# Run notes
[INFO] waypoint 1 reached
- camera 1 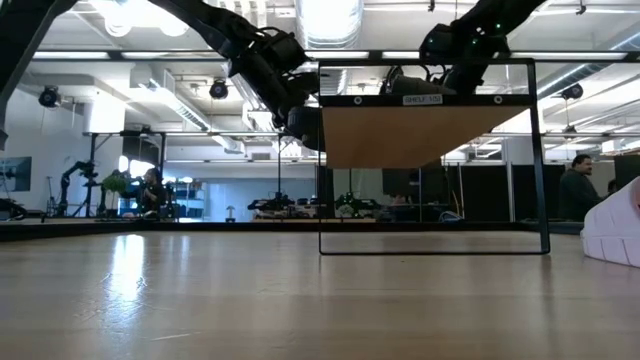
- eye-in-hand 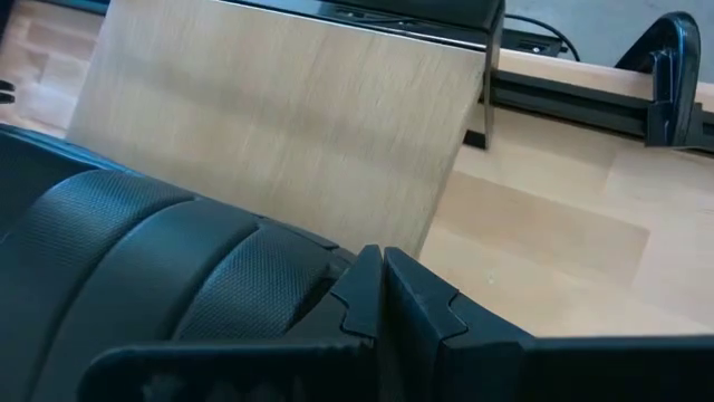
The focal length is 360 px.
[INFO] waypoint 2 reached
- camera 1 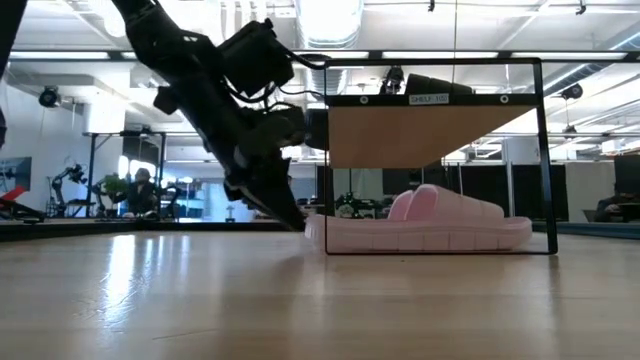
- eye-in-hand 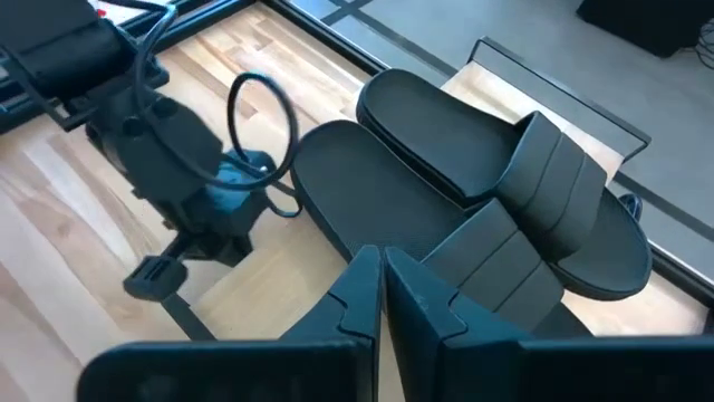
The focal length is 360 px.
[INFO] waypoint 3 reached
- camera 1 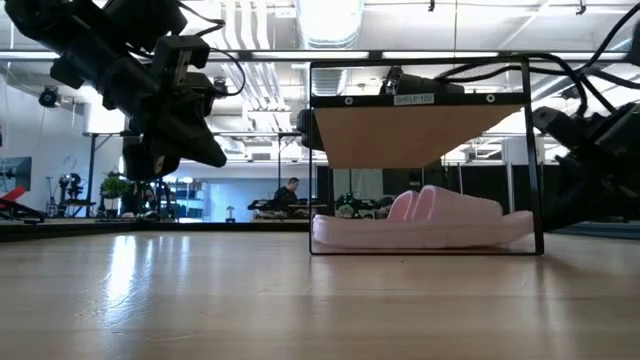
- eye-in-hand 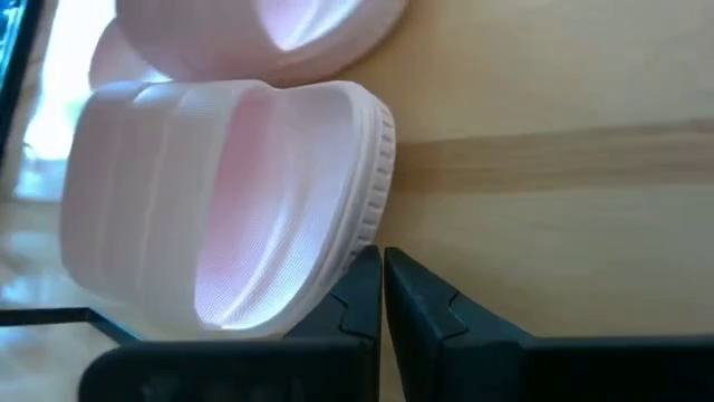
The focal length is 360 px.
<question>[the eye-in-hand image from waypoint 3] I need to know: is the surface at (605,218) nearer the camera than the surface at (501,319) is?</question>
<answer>No.</answer>
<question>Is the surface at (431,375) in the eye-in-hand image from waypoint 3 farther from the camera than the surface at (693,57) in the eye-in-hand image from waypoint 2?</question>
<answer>No.</answer>
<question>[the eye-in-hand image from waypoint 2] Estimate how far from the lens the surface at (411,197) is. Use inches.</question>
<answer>Approximately 11.7 in.</answer>
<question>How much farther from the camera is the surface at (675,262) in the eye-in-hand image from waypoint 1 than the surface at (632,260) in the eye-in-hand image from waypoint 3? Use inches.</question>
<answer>5.2 in.</answer>
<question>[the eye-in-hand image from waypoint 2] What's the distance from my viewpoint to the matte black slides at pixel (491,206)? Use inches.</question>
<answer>Approximately 9.8 in.</answer>
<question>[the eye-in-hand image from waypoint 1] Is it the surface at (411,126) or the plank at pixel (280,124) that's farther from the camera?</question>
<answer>The plank at pixel (280,124).</answer>
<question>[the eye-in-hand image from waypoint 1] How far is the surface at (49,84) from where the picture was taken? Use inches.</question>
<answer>Approximately 17.0 in.</answer>
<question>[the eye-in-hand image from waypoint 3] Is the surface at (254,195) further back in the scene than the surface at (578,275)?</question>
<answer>Yes.</answer>
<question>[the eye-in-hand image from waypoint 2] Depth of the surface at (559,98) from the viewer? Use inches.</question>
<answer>Approximately 15.3 in.</answer>
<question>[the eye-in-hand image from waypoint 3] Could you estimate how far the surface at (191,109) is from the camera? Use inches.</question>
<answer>Approximately 5.0 in.</answer>
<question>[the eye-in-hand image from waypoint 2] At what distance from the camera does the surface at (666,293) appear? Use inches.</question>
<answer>Approximately 18.6 in.</answer>
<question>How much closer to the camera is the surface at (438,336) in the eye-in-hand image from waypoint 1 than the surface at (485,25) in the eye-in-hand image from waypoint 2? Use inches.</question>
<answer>83.3 in.</answer>
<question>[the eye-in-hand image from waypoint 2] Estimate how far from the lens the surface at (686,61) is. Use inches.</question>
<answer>Approximately 86.8 in.</answer>
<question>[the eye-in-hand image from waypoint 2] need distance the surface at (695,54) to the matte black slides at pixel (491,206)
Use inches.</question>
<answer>Approximately 117.7 in.</answer>
